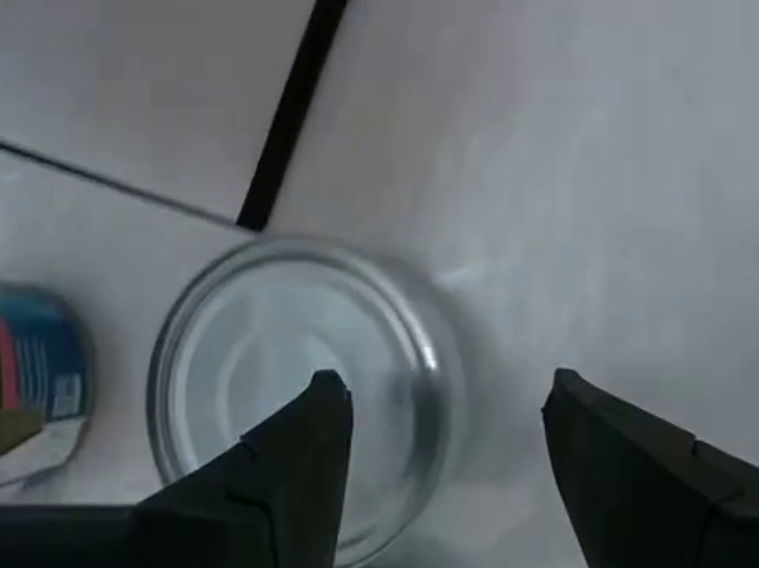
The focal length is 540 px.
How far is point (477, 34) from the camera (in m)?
0.164
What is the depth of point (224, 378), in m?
0.149
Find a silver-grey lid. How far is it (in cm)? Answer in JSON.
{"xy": [293, 309], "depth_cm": 14.7}
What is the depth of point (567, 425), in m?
0.091
